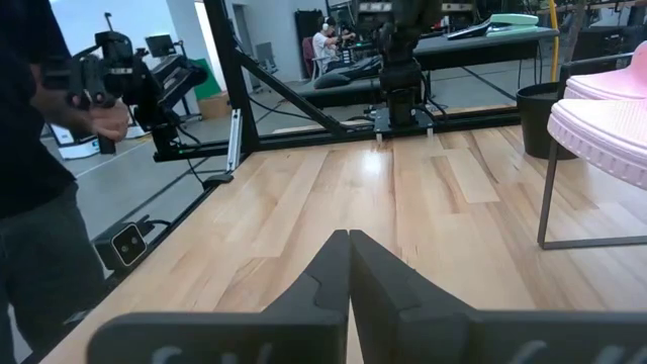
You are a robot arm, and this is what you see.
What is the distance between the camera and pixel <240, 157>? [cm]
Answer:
77.9
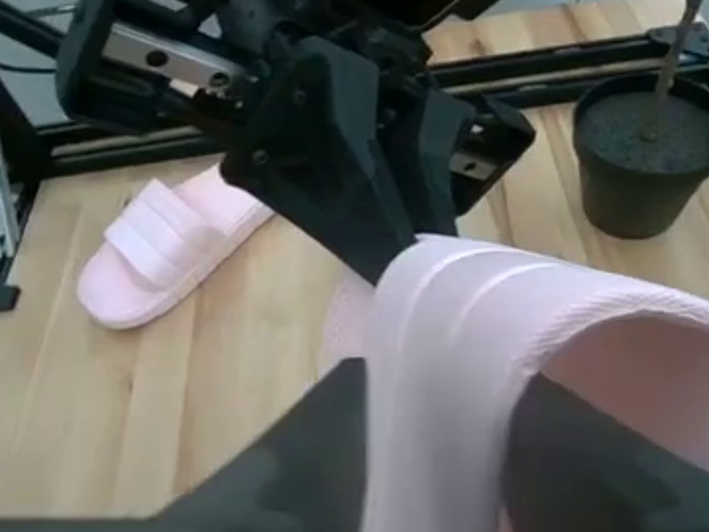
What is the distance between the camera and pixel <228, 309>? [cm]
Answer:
56.5
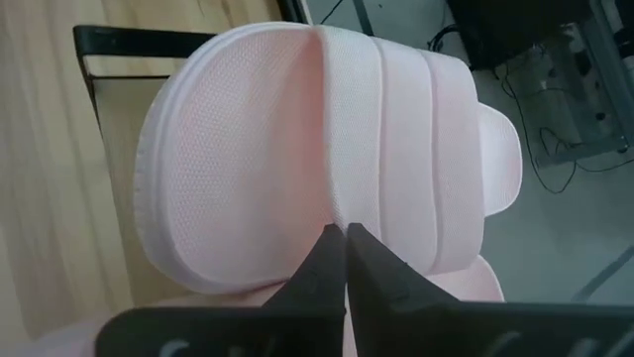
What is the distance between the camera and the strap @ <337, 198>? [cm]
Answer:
12.1
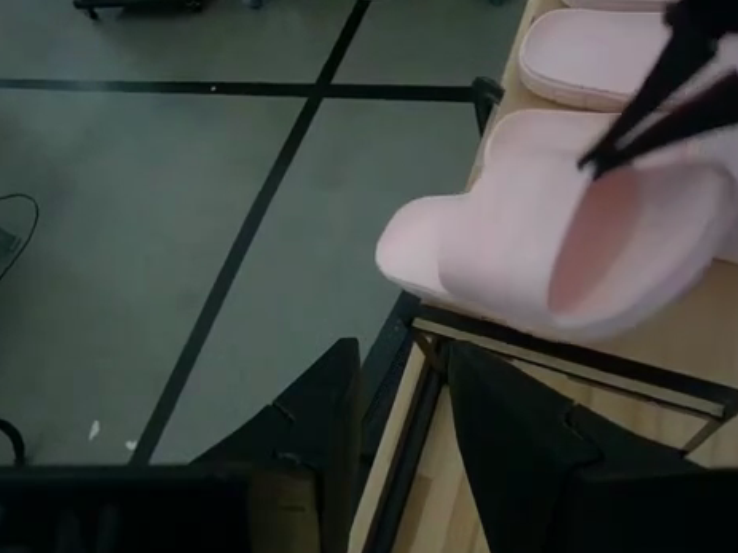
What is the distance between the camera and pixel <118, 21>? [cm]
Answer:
283.3
